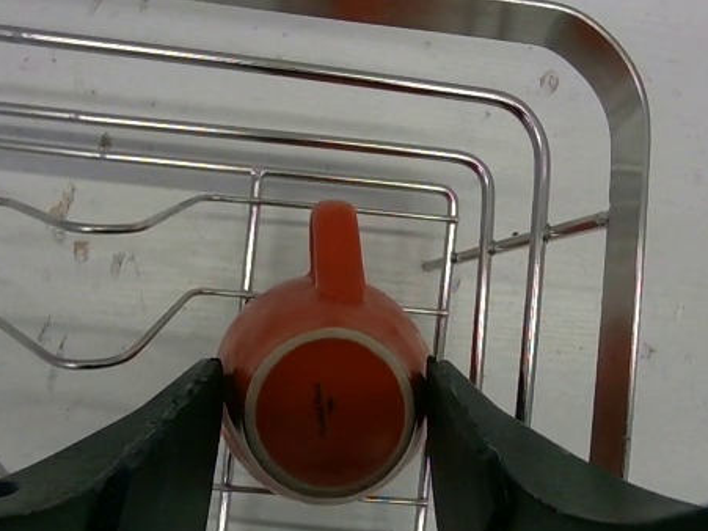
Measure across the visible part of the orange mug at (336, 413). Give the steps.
Physical span ≈ 5.0 cm
Edge pixels: (272, 290), (374, 486)
Span in pixels = √((374 - 272)² + (486 - 290)²) = 221 px
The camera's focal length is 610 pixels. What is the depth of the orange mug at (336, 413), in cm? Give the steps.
Depth = focal length × physical span / span in pixels = 610 × 5.0 / 221 = 13.8 cm
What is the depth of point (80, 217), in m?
0.22
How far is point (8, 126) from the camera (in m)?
0.22
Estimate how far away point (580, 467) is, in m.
0.08
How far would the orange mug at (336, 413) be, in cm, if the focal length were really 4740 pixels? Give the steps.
Depth = focal length × physical span / span in pixels = 4740 × 5.0 / 221 = 107.2 cm
